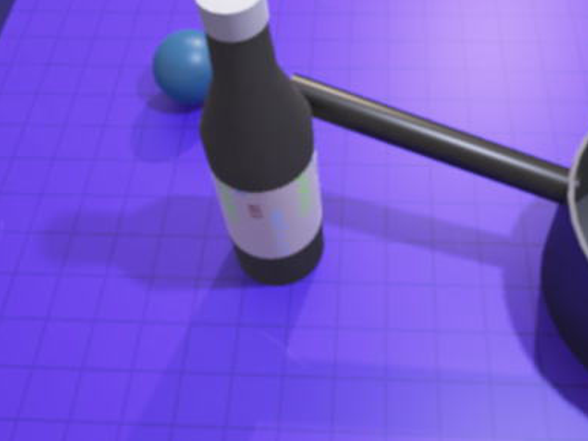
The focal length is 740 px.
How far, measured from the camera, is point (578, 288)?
0.405 metres

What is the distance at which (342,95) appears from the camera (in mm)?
413

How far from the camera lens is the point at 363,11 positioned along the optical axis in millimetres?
610

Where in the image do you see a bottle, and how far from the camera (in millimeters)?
[258,135], 359 millimeters

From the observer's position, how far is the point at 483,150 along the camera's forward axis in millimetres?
406

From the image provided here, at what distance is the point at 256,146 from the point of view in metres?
0.362

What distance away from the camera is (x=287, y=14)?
0.615 metres

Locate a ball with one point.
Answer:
(182,66)

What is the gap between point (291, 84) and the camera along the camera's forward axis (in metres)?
0.365
